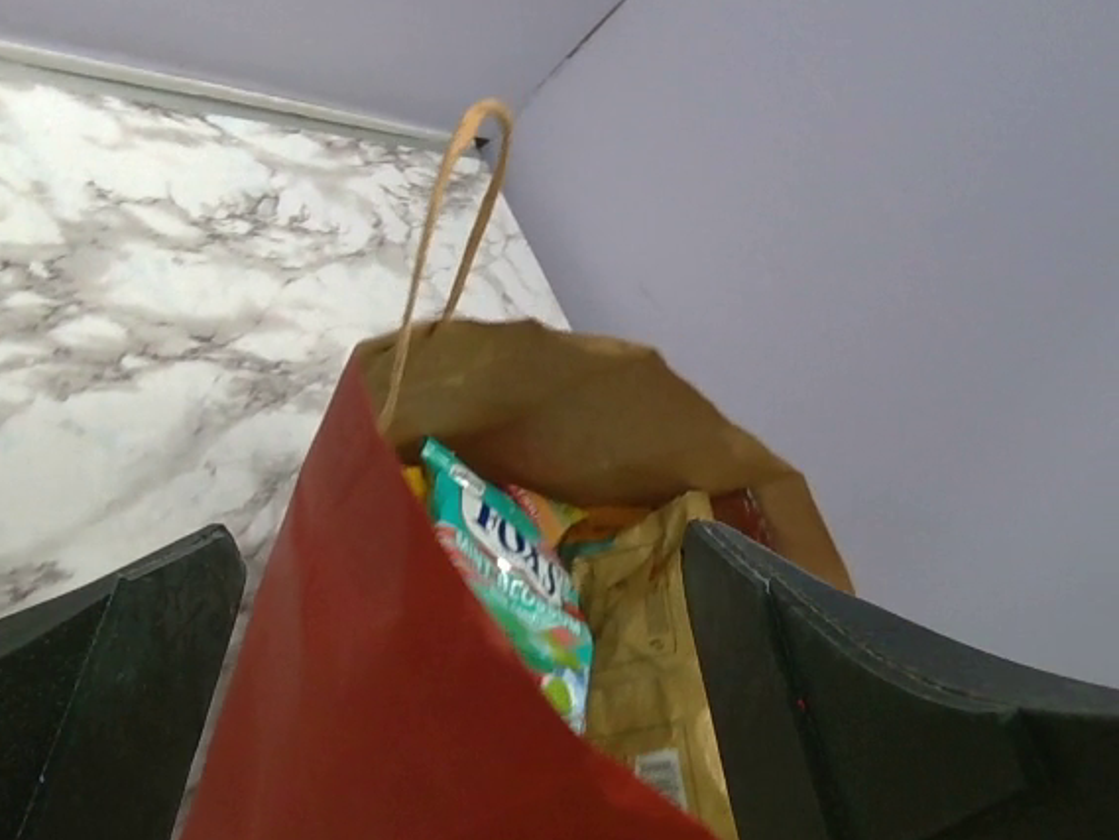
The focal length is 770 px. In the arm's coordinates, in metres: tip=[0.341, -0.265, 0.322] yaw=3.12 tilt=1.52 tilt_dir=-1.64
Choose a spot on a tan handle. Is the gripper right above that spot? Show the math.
Tan handle: pixel (396, 378)
Going straight down, the gripper lands at: (21, 795)
Gap right in the image ≈ 0.035 m
Gap up in the image ≈ 0.115 m
Image right, in the arm's axes = (cos(yaw), sin(yaw)) = (cos(3.12), sin(3.12)) = (-1.000, 0.022)
Image up, in the arm's axes = (-sin(yaw), cos(yaw)) = (-0.022, -1.000)
Move = gap right × image right + gap up × image up = 0.035 × (-1.000, 0.022) + 0.115 × (-0.022, -1.000) = (-0.038, -0.114) m
Goal = tip + move = (0.341, -0.265) + (-0.038, -0.114) = (0.303, -0.379) m
Length of the move = √((-0.038)² + (-0.114)²) = 0.120 m
Lined up (within 0.02 m)? 0.120 ≥ 0.02, so no
